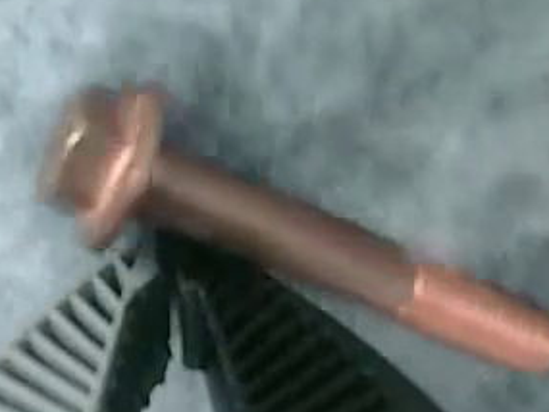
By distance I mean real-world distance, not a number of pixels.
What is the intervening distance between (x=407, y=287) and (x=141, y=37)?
4.6 centimetres

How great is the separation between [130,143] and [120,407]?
2.9 centimetres

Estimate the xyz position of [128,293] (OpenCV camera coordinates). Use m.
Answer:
(-0.018, 0.011, 0.107)

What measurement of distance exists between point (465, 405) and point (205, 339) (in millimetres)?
40

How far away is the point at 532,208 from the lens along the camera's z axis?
109mm

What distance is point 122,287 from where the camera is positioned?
4.23 inches

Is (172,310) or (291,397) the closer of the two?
(291,397)

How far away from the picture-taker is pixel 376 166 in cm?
10.7

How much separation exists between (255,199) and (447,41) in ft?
0.10

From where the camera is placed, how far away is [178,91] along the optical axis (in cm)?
10.3

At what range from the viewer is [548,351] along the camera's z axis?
0.382 ft

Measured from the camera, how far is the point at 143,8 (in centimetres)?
9.8

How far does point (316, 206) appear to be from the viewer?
0.11 m

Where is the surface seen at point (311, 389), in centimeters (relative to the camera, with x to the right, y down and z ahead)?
(0.4, 2.0, 9.6)

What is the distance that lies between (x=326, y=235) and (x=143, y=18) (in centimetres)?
3.5

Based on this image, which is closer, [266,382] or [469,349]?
[266,382]

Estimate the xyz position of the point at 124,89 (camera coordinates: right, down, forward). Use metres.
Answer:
(-0.018, -0.014, 0.102)

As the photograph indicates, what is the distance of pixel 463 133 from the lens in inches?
4.13

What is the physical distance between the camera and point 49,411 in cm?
9.2
